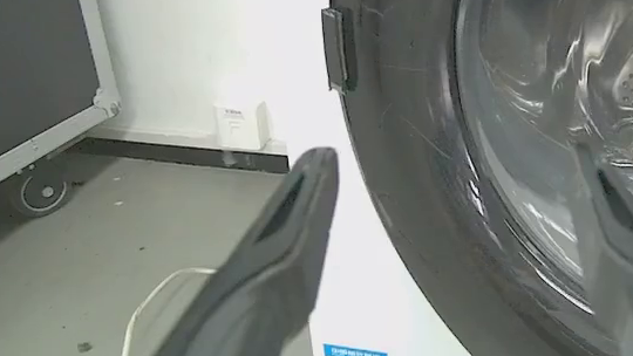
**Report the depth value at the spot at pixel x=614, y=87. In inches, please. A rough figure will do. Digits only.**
16

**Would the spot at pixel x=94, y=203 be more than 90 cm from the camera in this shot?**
yes

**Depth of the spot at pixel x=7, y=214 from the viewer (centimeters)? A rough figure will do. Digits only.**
126

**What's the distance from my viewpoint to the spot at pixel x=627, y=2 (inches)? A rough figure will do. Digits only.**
15

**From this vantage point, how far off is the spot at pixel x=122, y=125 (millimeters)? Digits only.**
1352

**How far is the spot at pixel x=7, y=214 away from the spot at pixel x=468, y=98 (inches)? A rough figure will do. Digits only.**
43

